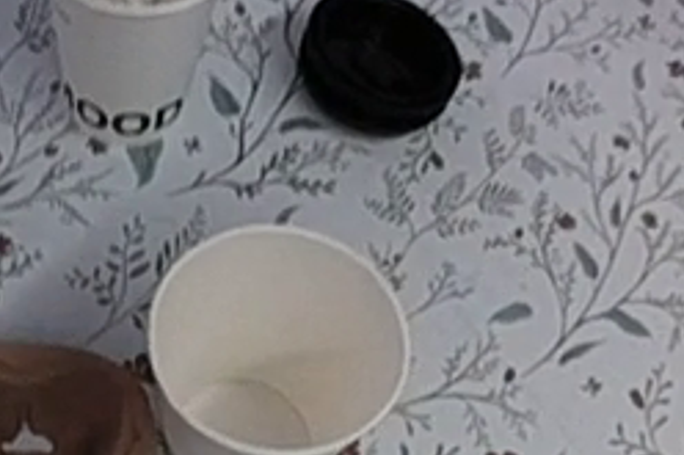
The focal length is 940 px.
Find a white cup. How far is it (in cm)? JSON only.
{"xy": [277, 321], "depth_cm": 36.9}
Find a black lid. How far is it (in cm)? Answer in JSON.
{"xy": [379, 64], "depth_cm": 51.6}
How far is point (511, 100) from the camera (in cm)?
55.0
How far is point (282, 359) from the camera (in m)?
0.390
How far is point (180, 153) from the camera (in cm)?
49.0
